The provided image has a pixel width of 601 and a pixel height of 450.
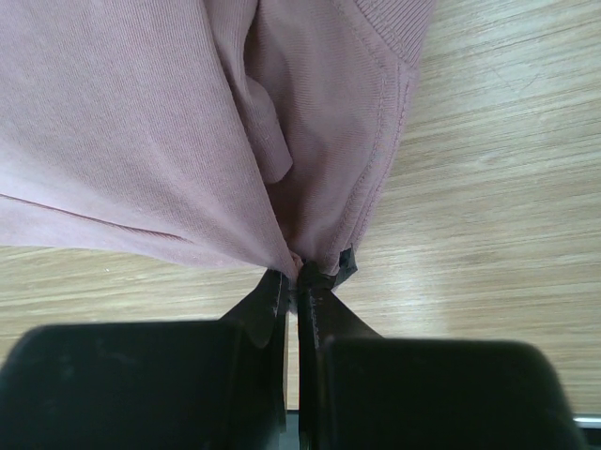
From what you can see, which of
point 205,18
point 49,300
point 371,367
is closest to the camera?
point 371,367

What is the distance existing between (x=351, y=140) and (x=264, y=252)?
0.06 m

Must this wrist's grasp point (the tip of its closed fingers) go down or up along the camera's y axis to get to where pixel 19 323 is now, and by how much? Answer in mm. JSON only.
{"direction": "down", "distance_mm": 52}

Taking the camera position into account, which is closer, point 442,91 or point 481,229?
point 442,91

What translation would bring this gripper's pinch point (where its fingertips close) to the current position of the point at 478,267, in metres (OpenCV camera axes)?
(0.078, 0.000, 0.007)

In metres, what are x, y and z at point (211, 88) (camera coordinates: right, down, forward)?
(-0.029, -0.044, 0.119)

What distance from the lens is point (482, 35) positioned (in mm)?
106

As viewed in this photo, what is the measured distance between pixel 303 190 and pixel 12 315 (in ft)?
0.79

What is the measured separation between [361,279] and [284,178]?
63mm

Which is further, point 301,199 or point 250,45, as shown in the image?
point 301,199

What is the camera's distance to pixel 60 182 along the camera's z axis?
6.09 inches

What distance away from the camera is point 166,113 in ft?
0.42

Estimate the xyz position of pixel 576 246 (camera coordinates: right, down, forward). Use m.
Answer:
(0.107, 0.008, 0.142)

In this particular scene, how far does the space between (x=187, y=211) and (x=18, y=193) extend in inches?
3.66

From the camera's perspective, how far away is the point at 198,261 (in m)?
0.17

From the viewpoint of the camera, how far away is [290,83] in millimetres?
122

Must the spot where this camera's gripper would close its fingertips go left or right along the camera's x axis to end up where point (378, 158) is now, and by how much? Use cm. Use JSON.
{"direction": "right", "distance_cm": 3.0}

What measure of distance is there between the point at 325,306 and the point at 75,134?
120mm

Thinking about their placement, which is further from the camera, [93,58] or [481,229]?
[481,229]

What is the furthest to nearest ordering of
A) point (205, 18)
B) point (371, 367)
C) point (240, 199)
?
1. point (240, 199)
2. point (205, 18)
3. point (371, 367)

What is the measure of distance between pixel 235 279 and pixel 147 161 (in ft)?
0.25

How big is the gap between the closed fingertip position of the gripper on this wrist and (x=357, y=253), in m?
0.03

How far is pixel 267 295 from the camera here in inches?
4.03

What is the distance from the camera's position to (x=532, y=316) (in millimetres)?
168

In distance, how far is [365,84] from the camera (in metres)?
0.11

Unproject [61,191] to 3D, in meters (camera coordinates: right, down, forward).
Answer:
(-0.106, -0.015, 0.160)

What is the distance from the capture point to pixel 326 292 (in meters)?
0.11
